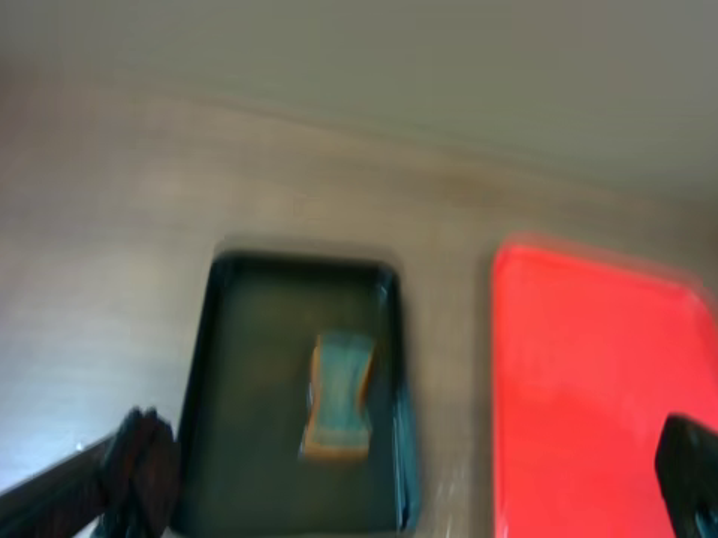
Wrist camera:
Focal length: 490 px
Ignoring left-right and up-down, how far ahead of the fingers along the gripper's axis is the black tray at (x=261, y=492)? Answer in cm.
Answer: 19.4cm
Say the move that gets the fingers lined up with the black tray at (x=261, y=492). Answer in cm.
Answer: 12.3cm left; 25.3cm down
